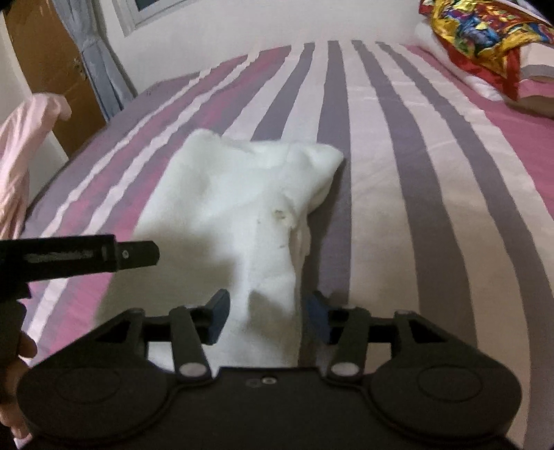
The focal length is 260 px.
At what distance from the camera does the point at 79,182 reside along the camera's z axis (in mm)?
502

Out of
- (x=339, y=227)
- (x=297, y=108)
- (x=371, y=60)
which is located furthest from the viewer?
(x=371, y=60)

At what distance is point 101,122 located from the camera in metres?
1.336

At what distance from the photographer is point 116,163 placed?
0.490 metres

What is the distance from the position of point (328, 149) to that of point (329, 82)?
0.326m

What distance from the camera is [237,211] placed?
227 millimetres

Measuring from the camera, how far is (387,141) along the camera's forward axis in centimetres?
29.6

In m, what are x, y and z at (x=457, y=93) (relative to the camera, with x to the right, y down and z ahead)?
(0.391, -0.298, 0.373)

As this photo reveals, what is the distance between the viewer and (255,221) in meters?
0.206

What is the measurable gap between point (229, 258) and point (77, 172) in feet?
2.130

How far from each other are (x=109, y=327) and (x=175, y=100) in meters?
0.840

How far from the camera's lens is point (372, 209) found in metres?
0.229

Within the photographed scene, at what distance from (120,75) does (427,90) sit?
144.9 centimetres

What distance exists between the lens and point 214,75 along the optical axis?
83.7cm

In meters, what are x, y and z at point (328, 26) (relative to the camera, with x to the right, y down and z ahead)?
(0.247, -0.906, 0.822)

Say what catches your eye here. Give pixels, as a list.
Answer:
- brown door (52,59)

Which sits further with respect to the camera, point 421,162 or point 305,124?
point 305,124

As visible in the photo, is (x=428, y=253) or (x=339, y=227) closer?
(x=428, y=253)
